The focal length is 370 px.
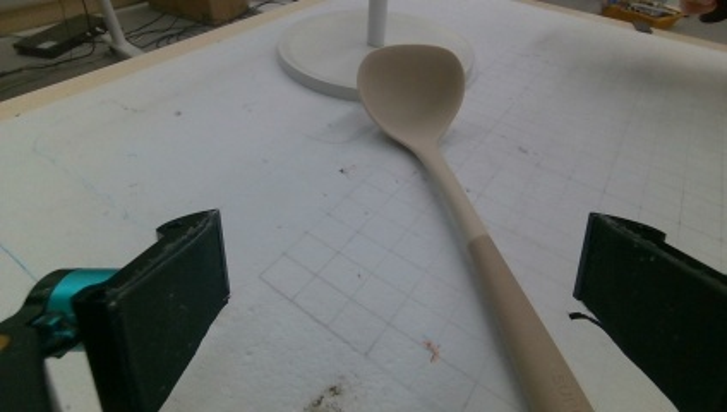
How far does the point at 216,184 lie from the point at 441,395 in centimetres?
18.7

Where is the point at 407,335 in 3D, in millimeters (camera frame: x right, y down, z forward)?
(21, 63, 181)

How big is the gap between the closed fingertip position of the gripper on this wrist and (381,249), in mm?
107

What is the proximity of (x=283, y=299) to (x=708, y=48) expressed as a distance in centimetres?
64.6

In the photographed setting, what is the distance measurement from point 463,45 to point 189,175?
32.4 cm

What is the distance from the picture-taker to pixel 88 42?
5.909 feet

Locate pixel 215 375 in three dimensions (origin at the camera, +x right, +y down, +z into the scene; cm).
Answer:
(-6.5, 7.4, 16.2)

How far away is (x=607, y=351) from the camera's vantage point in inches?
7.12

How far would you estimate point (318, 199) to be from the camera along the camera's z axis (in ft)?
0.806

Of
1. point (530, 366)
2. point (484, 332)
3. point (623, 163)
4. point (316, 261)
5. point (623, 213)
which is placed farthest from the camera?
point (623, 163)

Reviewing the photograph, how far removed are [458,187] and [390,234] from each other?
60 mm

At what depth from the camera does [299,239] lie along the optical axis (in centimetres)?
22.1

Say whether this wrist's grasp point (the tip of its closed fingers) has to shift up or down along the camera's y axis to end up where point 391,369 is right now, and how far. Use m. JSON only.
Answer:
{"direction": "down", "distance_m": 0.067}

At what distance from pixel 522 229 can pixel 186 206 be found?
0.703 ft

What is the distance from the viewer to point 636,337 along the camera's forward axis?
7.7 centimetres

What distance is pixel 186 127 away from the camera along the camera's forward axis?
11.70 inches

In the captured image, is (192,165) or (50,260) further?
(192,165)

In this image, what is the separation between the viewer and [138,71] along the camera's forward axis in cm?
36.2

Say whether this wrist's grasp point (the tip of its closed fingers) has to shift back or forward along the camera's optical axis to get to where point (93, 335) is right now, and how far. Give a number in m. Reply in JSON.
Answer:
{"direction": "back", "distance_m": 0.058}

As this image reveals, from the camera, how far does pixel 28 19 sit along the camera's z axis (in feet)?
6.049

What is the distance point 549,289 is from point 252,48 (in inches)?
15.03

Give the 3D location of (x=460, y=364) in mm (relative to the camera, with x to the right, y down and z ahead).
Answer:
(45, 73, 172)

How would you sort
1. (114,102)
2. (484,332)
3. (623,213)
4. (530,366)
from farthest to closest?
(114,102) > (623,213) > (484,332) > (530,366)

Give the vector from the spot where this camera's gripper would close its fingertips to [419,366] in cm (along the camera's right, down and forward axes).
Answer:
(1.6, 6.6, 5.7)

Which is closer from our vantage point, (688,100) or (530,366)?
(530,366)

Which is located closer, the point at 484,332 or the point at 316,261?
the point at 484,332

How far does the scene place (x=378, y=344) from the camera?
177mm
